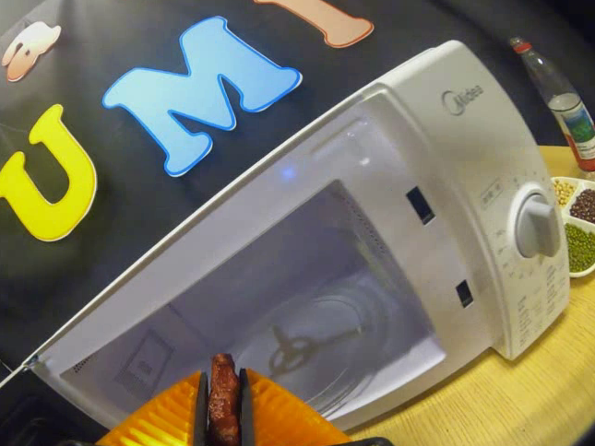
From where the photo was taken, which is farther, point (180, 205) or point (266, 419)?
point (180, 205)

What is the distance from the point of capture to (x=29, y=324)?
19.37 inches

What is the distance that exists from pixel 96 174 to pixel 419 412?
666 millimetres

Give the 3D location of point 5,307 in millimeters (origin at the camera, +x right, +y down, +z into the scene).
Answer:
(-742, 236, 476)

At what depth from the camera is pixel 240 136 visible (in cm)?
52.8

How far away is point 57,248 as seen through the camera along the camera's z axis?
504 mm

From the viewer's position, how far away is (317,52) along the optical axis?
1.749ft

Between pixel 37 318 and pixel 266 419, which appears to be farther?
pixel 37 318

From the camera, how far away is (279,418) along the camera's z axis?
0.09 metres

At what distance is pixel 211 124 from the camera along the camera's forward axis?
0.52 m

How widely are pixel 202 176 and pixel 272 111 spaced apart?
192mm

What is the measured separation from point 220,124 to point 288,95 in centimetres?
14.4

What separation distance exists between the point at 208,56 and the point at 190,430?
0.66 m

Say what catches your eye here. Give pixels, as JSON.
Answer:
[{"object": "white box-shaped microwave", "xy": [455, 178]}, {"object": "red cap", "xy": [521, 47]}, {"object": "clear round glass turntable", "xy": [326, 339]}, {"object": "light wooden tabletop", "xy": [510, 417]}]

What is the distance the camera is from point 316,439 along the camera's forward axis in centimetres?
7.4

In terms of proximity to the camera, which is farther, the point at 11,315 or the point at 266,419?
the point at 11,315

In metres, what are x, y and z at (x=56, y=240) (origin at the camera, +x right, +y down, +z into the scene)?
(-0.514, 0.029, 0.503)

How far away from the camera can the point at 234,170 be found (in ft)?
1.74
